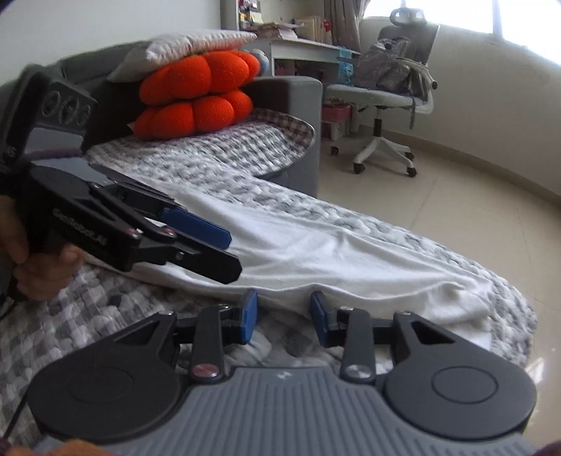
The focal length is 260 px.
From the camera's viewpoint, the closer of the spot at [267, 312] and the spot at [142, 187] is the spot at [267, 312].
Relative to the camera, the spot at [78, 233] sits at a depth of 0.091 metres.
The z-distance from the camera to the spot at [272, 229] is 0.234 metres.
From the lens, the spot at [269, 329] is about 0.154 metres away.
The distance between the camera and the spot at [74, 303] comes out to 0.168 metres.
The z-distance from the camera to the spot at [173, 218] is 0.188 metres.
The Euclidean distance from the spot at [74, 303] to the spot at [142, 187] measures 0.122 metres.
